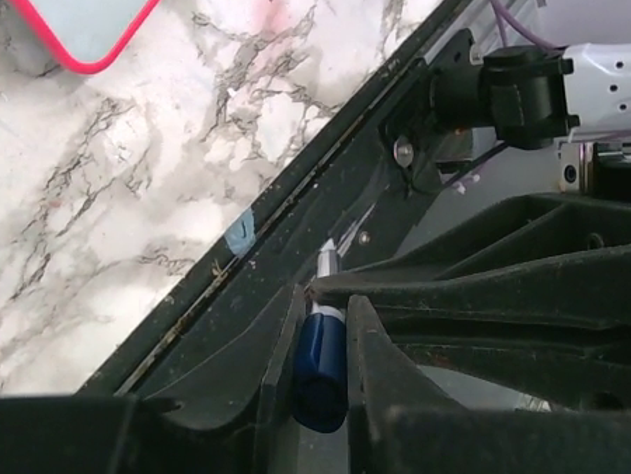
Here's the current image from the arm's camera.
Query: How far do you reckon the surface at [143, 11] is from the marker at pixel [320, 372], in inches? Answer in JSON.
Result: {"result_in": 10.6}
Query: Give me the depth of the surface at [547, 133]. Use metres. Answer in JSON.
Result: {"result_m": 0.485}
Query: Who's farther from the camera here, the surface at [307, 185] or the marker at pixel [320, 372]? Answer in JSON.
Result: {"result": "surface at [307, 185]"}
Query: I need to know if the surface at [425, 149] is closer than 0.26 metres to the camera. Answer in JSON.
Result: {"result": false}
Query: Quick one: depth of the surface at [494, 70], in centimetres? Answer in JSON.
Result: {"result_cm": 49.0}
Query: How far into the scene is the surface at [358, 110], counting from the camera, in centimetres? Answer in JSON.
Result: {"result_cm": 49.6}
